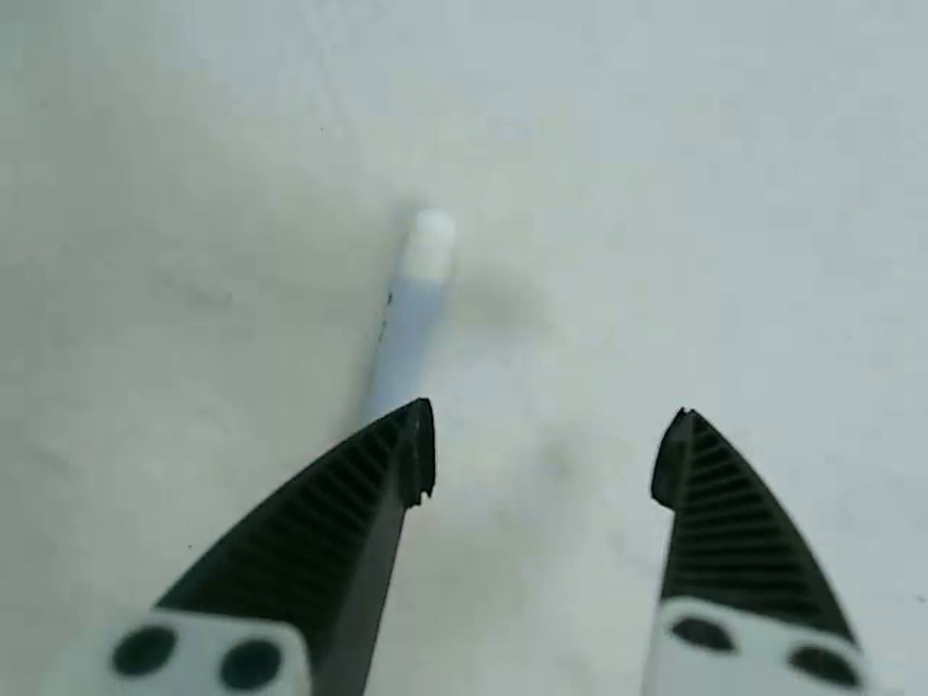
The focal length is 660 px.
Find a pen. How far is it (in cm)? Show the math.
Location: (409, 297)
Endpoints: (385, 312), (434, 326)
Size in pixels = √((434 - 385)² + (326 - 312)²) = 51 px
True size ≈ 1.3 cm
Distance = focal length × true size / size in pixels = 660 × 1.3 / 51 = 16.8 cm
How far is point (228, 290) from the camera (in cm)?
16.2
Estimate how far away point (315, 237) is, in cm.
15.6
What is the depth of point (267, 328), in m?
0.165
